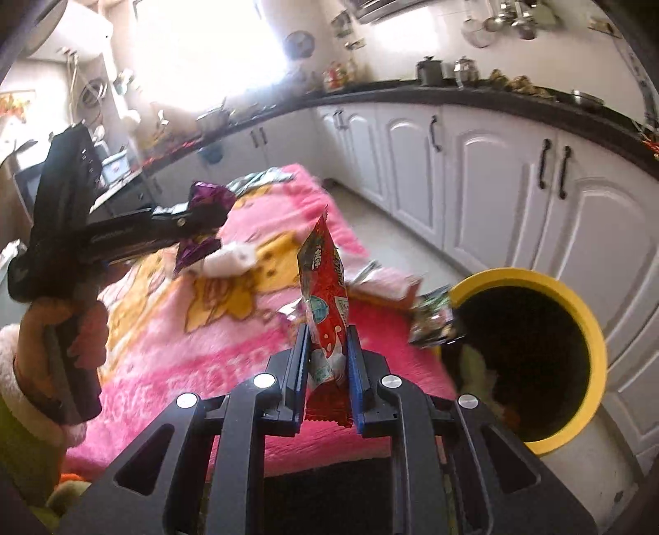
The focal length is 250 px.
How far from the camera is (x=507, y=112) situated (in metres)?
0.400

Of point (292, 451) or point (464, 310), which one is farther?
point (464, 310)

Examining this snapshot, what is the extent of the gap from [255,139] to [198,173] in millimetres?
456

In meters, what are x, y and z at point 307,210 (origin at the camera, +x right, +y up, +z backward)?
(-0.038, 0.116, -0.476)

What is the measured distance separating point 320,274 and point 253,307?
0.212 metres

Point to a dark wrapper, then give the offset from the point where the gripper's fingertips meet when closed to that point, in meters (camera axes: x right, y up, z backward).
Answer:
(433,321), offset (0.100, -0.012, -0.095)

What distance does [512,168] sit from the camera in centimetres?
48.4

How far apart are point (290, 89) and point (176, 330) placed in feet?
7.242

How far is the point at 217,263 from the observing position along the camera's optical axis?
1.133 feet

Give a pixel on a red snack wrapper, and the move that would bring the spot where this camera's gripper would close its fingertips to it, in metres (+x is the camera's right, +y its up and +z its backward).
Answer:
(325, 288), offset (-0.002, 0.028, 0.001)

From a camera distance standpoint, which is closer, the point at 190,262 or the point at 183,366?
the point at 190,262

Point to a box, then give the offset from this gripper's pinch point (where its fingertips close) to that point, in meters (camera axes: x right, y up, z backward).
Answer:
[370, 280], offset (0.043, 0.026, -0.128)

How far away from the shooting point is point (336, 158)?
1593 mm

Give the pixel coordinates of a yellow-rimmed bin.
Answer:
(577, 312)

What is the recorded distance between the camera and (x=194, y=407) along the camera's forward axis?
0.061 meters

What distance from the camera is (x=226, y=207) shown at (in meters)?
0.182

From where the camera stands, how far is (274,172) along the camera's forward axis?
743 mm

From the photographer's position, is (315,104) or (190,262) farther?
(315,104)

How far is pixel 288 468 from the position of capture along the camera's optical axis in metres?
0.164

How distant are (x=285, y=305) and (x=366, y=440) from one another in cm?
18.6

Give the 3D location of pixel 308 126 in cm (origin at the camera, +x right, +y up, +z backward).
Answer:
(-13.5, 103.9, -160.5)
